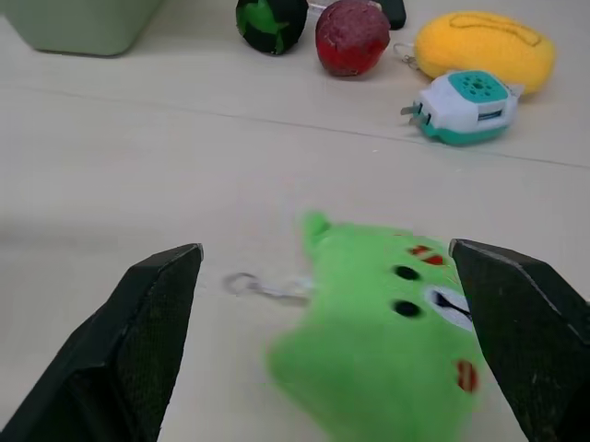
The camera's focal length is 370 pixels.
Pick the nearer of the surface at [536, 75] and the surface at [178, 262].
surface at [178, 262]
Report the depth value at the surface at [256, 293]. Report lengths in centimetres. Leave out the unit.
18
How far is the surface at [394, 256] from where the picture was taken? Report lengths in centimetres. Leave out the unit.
17
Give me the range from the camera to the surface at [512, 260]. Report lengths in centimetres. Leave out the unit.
8
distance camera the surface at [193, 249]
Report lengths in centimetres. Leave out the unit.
9
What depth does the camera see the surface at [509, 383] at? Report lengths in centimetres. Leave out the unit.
7
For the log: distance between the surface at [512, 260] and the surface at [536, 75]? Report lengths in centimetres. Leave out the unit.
30
